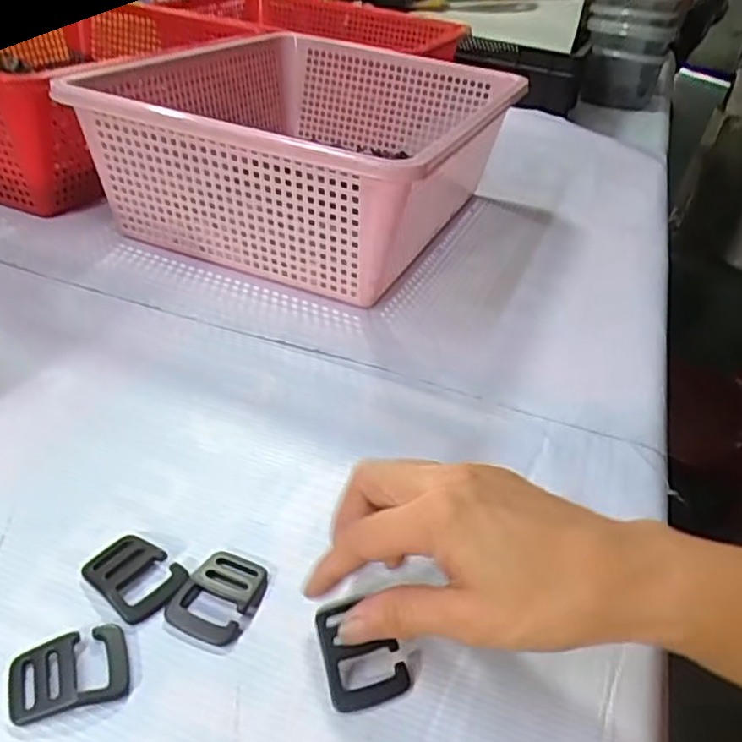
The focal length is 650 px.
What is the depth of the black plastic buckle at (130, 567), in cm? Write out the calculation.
Edges: (107, 546), (164, 606)
Actual size ~ 3.7 cm
Apparent size = sqrt((164 - 107)**2 + (606 - 546)**2) = 83 px
Distance from the camera = focal length * actual size / apparent size = 650 * 3.7 / 83 = 29.0 cm
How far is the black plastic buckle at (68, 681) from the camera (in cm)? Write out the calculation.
Edges: (7, 689), (128, 657)
Actual size ~ 5.0 cm
Apparent size = sqrt((128 - 7)**2 + (689 - 657)**2) = 125 px
Distance from the camera = focal length * actual size / apparent size = 650 * 5.0 / 125 = 26.0 cm
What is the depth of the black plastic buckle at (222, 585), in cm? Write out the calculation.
Edges: (244, 558), (191, 637)
Actual size ~ 4.3 cm
Apparent size = sqrt((244 - 191)**2 + (637 - 558)**2) = 95 px
Distance from the camera = focal length * actual size / apparent size = 650 * 4.3 / 95 = 29.4 cm
